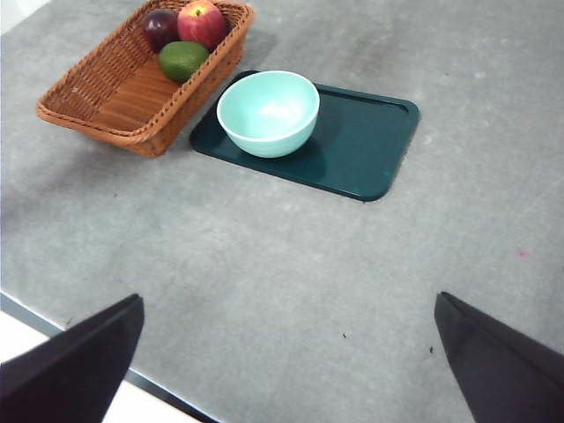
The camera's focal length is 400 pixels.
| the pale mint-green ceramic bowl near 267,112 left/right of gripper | left |
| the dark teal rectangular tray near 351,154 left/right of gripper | right |
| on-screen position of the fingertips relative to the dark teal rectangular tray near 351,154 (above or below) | below |
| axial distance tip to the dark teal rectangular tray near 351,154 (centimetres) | 36.4 |
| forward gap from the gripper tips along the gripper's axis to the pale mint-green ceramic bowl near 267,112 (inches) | 16.5 |
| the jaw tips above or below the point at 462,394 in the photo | above |
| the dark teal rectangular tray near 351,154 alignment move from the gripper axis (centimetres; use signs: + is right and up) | (7.4, -3.8) |
